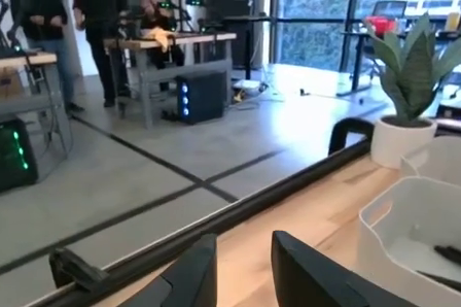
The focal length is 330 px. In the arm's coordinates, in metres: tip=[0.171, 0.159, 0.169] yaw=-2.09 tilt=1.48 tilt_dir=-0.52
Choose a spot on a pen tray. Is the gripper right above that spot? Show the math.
Pen tray: pixel (429, 212)
Going straight down, the gripper lands: below the picture
Gap right in the picture: about 0.226 m
Gap up in the picture: about 0.226 m
Picture right, in the arm's axes = (cos(yaw), sin(yaw)) = (cos(-2.09), sin(-2.09)) = (-0.496, -0.868)
Picture up, in the arm's axes = (-sin(yaw), cos(yaw)) = (0.868, -0.496)
Move = gap right * picture right + gap up * picture up = 0.226 * (-0.496, -0.868) + 0.226 * (0.868, -0.496) = (0.084, -0.308) m
Target = tip + move = (0.171, 0.159) + (0.084, -0.308) = (0.255, -0.149) m
Length of the move = sqrt(0.084^2 + (-0.308)^2) = 0.319 m
Lined up (within 0.02 m)? 0.319 >= 0.02, so no
